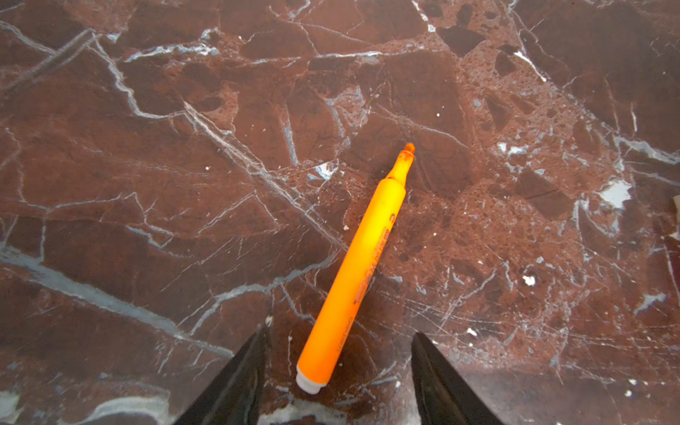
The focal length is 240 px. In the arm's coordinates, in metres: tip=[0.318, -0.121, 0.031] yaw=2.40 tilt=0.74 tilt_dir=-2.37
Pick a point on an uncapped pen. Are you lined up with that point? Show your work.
Uncapped pen: pixel (353, 272)
Going straight down, the gripper lands at: (335, 342)
Gap right in the picture ≈ 0.008 m
Gap up in the picture ≈ 0.028 m
Picture right, in the arm's axes = (cos(yaw), sin(yaw)) = (cos(2.40), sin(2.40)) = (-0.737, 0.675)
Picture up, in the arm's axes = (-sin(yaw), cos(yaw)) = (-0.675, -0.737)
Move = gap right × picture right + gap up × picture up = 0.008 × (-0.737, 0.675) + 0.028 × (-0.675, -0.737) = (-0.025, -0.015) m
New position = tip + move = (0.318, -0.121) + (-0.025, -0.015) = (0.293, -0.136) m
Distance to move = √((-0.025)² + (-0.015)²) = 0.029 m
Lined up (within 0.02 m)? 0.029 ≥ 0.02, so no
